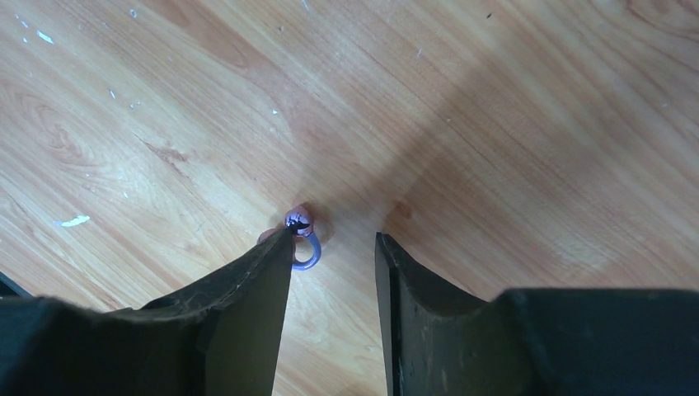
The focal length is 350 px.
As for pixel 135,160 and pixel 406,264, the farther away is pixel 135,160.
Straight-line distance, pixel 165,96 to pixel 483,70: 5.1 inches.
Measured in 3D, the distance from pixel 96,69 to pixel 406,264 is 6.3 inches.
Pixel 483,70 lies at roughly 4.4 inches from the camera.
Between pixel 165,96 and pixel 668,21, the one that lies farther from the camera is pixel 165,96.
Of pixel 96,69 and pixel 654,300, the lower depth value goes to pixel 654,300.
